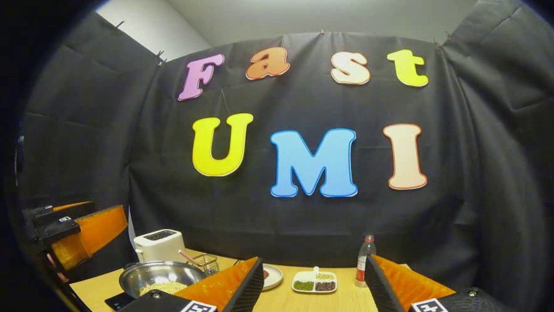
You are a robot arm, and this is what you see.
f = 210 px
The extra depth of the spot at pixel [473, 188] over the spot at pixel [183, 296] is 425 mm.
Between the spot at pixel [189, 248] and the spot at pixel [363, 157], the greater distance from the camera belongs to the spot at pixel [189, 248].
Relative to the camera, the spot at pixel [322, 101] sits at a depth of 814 mm.
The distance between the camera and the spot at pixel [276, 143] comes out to 831 mm.
